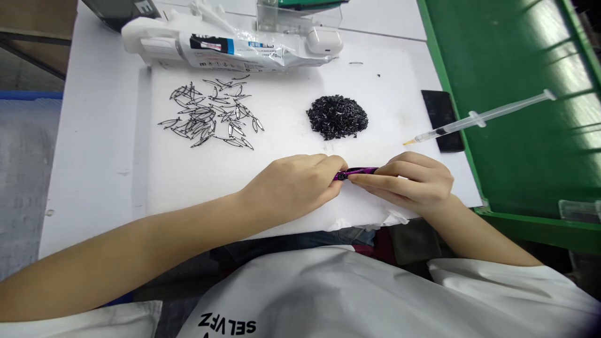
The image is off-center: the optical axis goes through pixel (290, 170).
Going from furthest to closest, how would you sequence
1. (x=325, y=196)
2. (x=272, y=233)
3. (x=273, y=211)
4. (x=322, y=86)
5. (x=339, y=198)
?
(x=322, y=86)
(x=339, y=198)
(x=272, y=233)
(x=325, y=196)
(x=273, y=211)

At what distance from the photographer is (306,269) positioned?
25.7 cm

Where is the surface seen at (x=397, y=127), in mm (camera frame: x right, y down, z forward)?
(170, -90, 236)

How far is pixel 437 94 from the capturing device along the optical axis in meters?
0.272

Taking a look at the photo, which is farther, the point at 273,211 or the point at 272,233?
the point at 272,233

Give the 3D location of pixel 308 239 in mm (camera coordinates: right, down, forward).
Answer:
(43, 215, 345)

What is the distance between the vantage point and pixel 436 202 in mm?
133

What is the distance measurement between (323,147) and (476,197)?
12.34 inches

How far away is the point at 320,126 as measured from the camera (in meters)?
0.207

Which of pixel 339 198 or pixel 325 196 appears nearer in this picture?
pixel 325 196

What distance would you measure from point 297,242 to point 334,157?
30.9 cm

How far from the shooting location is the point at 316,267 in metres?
0.257

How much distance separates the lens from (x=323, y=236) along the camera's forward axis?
1.163ft

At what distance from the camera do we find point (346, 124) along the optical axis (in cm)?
20.8

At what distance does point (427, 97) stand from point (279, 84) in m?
0.266

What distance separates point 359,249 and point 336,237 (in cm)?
5.4

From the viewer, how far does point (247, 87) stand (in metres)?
0.203

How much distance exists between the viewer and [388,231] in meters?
0.695

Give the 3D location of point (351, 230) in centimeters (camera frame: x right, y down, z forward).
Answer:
(13.4, 17.6, 32.3)

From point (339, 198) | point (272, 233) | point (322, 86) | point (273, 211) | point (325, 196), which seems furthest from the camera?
point (322, 86)

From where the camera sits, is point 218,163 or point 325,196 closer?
point 325,196

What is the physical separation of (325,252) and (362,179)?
24.3 cm

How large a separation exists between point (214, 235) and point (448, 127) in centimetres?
29.5
